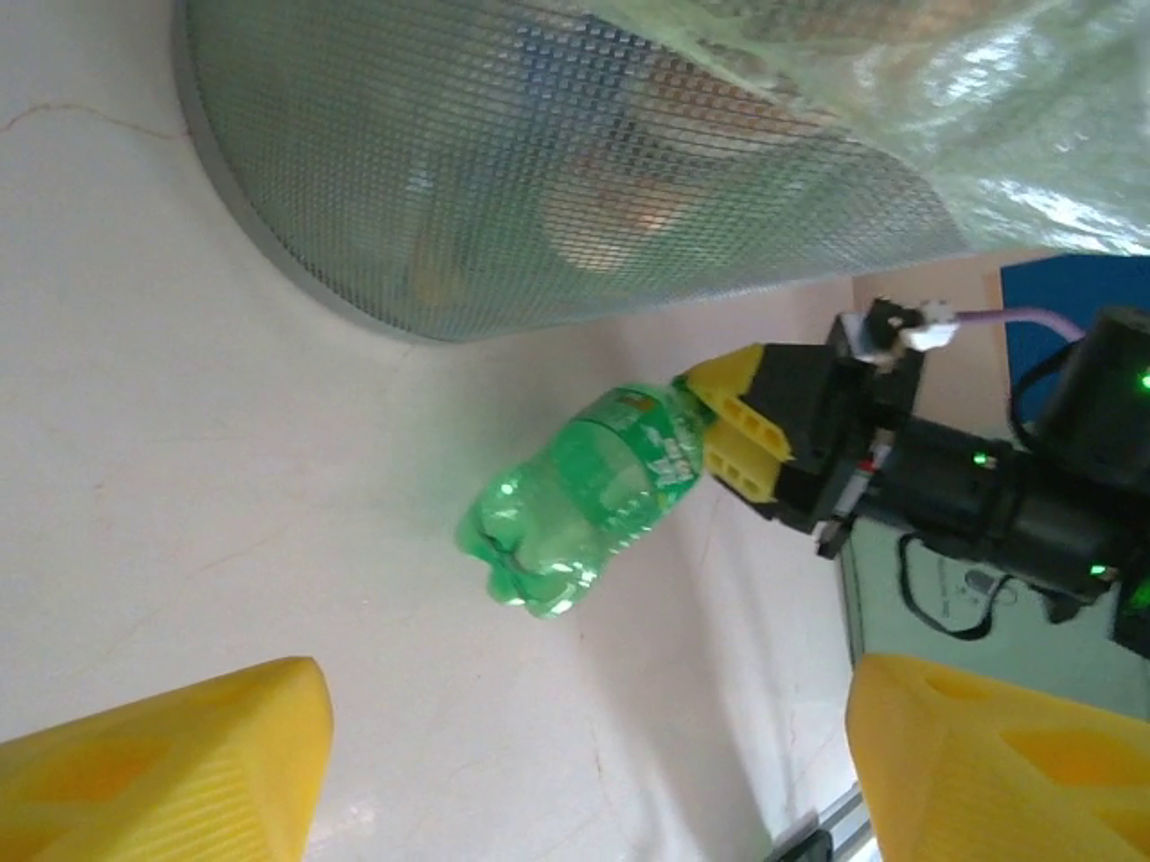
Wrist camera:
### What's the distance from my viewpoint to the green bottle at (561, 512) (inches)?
12.0

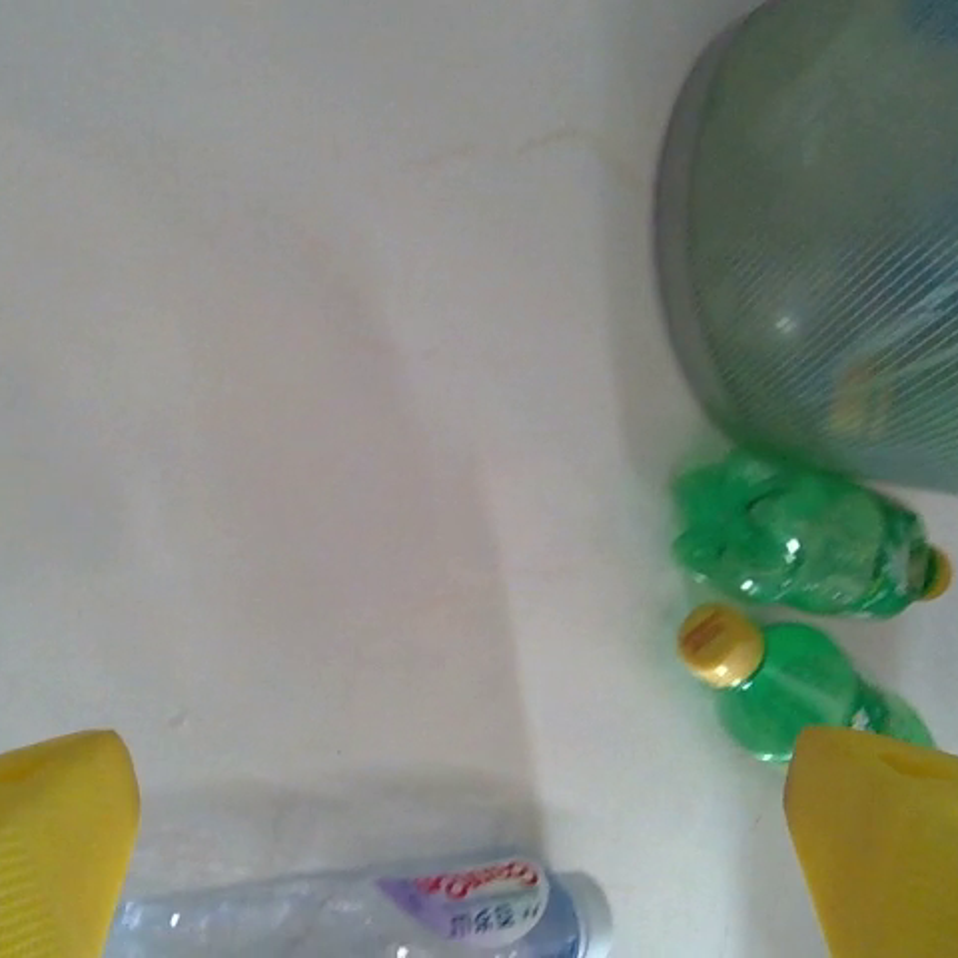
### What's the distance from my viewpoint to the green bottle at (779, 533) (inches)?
11.7

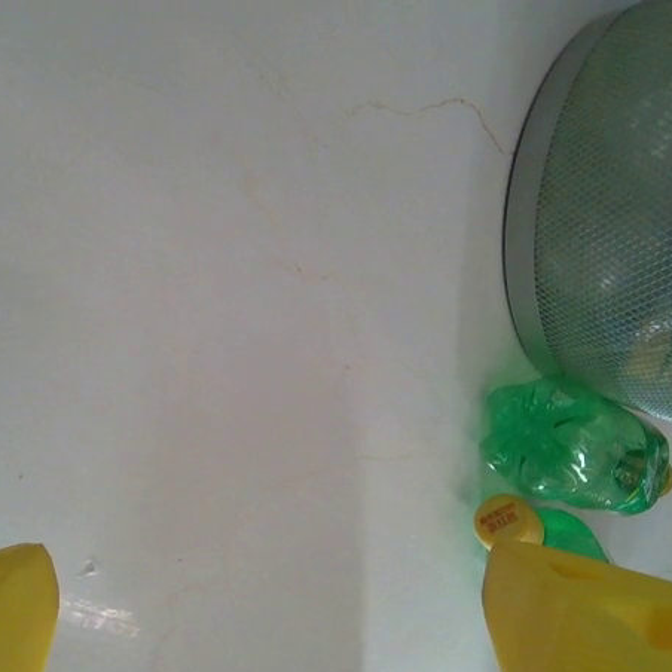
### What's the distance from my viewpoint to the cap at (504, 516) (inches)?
11.4

